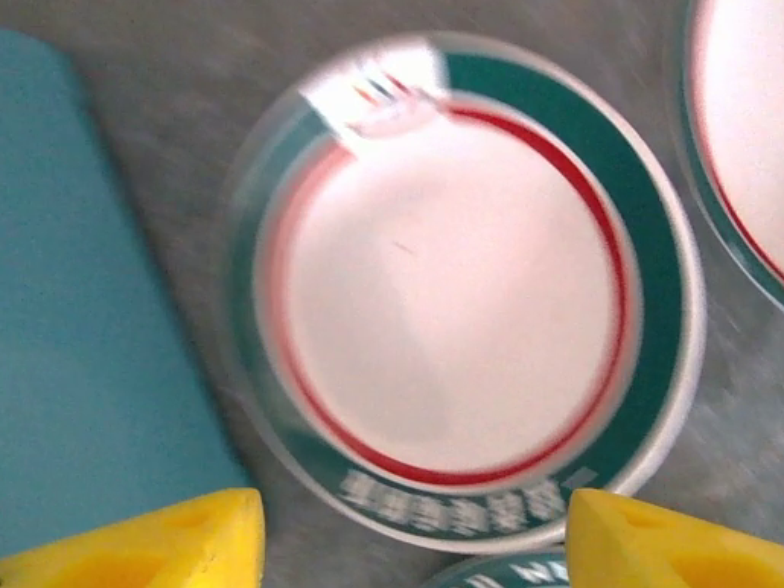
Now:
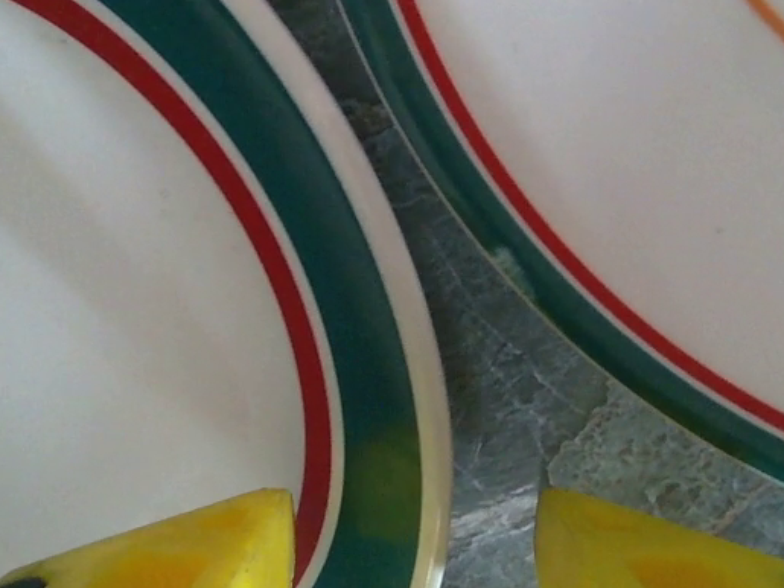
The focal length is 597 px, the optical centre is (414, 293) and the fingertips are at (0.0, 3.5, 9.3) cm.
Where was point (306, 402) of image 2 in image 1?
[617, 347]
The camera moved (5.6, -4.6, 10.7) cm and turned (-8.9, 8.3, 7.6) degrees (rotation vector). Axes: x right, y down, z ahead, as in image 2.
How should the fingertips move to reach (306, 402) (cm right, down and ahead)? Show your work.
Same point in image 1: (617, 347)
Lens distortion: small
With the camera's turn undone = (617, 347) rotated by (8.9, -8.3, -7.6) degrees = (524, 233)
Shift in x = 524 - 306 = 218 px
Pixels from centre = 524 - 414 = 110 px
Depth = (focal length * move right - pixels from centre * move ahead) / shift = (597 * 5.6 - 110 * 10.7) / 218 = (3343.2 - 1177) / 218 = 2166.2 / 218 = 9.9 cm
Right of the camera = (x - centre x) * depth / focal length = (306 - 414) * 9.9 / 597 = -1.8 cm
Down from the camera = (y - centre y) * depth / focal length = (402 - 293) * 9.9 / 597 = 1.8 cm
From the fingertips = (right, down, depth) - fingertips = (-1.8, 1.8, 9.9) - (0.0, 3.5, 9.3) = (-1.8, -1.7, 0.6) cm
If I closed now, would that point be between the fingertips? maybe
